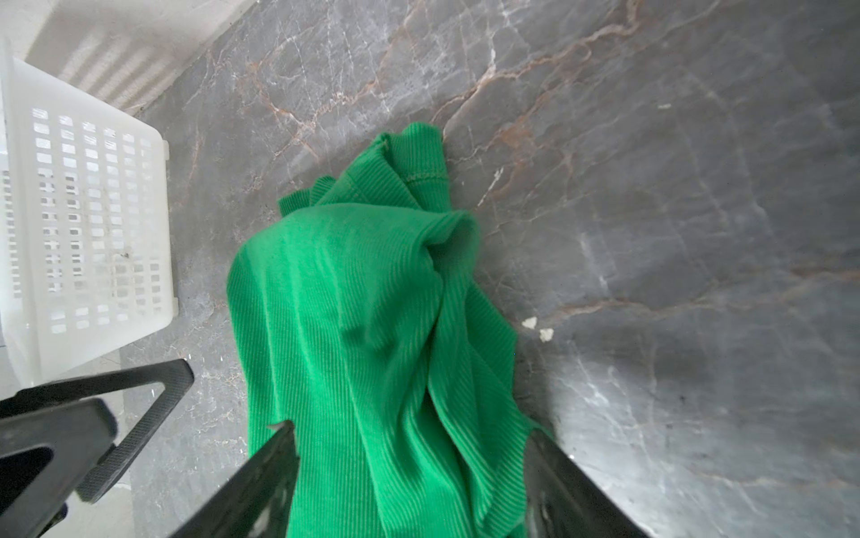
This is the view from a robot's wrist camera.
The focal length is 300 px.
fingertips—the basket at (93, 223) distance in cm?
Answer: about 32.6 cm
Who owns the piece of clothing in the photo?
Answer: The photo can't tell me that.
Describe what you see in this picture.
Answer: A crumpled green ribbed garment lies on a grey marble-patterned surface between the black tips of a gripper, with a white plastic basket off to the left.
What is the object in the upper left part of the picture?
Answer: It is a white plastic basket with rows of small holes in its side.
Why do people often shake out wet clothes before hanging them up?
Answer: Shaking them out loosens wrinkles and helps them dry smoother.
